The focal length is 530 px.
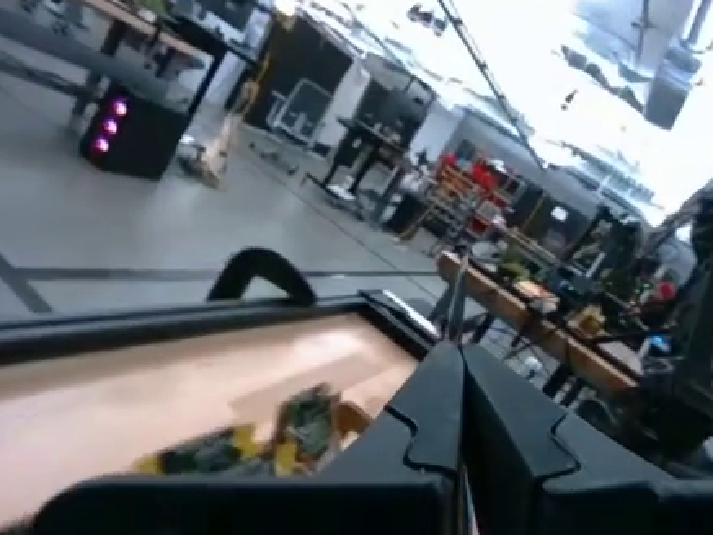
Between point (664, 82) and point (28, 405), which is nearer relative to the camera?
point (28, 405)

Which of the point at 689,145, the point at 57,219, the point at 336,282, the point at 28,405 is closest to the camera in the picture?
the point at 28,405

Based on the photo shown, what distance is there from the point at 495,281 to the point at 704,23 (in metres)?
3.136

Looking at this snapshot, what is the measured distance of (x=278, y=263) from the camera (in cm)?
55.2

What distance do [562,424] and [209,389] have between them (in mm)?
336

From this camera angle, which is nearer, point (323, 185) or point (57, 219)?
point (57, 219)

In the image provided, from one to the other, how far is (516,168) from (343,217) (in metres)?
1.572

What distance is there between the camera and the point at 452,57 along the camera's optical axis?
4.486m

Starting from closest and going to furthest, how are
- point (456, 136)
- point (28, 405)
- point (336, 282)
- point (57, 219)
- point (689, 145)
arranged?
point (28, 405) → point (57, 219) → point (336, 282) → point (689, 145) → point (456, 136)

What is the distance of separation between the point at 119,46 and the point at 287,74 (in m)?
1.737

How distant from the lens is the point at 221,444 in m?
0.231

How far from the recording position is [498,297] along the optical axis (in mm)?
1514

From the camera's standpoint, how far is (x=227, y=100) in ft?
14.043

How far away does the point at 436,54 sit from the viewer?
177.61 inches

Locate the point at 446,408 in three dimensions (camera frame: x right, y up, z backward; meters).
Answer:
(0.013, -0.020, -0.073)

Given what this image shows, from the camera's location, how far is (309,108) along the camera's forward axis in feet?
15.480

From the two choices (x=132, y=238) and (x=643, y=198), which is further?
(x=643, y=198)

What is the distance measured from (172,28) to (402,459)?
10.483 ft

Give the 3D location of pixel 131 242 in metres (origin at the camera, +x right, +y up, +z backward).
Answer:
(-0.988, 0.111, -2.475)

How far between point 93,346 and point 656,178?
471.5 cm

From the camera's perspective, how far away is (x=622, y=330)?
177.0 cm

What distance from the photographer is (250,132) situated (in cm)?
487.1

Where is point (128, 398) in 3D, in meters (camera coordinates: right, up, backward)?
(-0.131, -0.076, -0.321)
